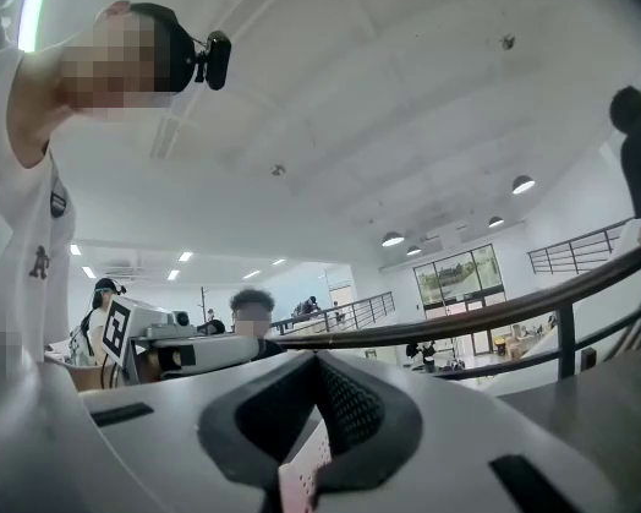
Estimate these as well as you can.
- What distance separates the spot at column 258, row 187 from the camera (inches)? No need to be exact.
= 124
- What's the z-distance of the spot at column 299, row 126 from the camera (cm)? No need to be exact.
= 236
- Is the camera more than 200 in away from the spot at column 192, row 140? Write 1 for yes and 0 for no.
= 0
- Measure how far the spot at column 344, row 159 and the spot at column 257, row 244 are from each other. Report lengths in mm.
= 2211
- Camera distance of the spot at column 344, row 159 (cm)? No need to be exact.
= 322
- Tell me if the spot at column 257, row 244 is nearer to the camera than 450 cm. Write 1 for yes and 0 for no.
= 1
